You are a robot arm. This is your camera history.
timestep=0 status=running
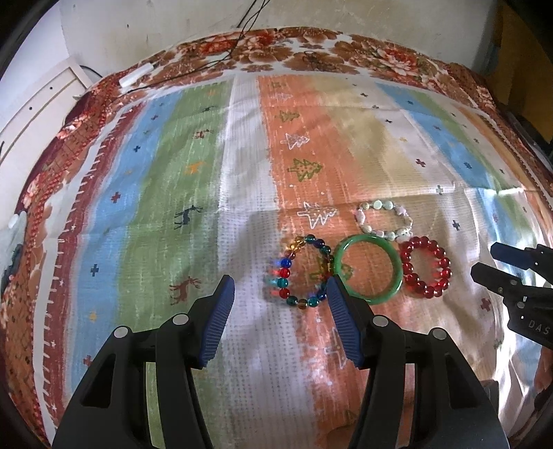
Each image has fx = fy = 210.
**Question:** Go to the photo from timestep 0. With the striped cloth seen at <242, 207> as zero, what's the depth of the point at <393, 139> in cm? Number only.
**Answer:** 6.9

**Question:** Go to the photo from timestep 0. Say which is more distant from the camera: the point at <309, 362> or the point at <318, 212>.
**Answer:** point at <318, 212>

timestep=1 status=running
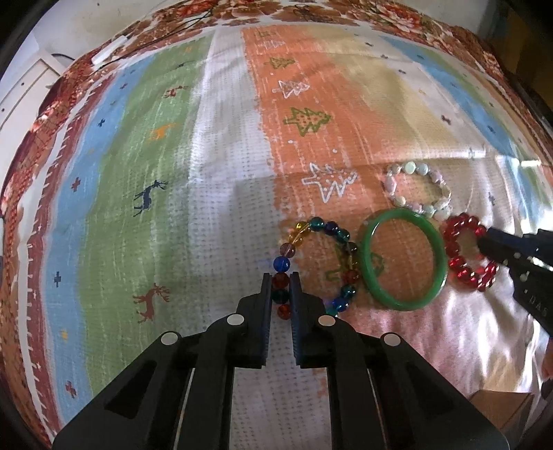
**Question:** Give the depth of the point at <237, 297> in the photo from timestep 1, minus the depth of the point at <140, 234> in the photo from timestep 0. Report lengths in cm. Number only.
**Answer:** -8.9

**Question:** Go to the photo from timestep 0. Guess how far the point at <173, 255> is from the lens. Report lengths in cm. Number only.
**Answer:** 19.5

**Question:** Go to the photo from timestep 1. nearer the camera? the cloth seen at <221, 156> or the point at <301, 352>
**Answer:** point at <301, 352>

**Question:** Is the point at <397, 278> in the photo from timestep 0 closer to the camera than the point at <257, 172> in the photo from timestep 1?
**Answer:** No

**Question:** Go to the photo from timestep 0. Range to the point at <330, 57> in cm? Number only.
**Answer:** 50.7

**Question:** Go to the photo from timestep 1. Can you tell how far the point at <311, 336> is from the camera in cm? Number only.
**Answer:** 7.2

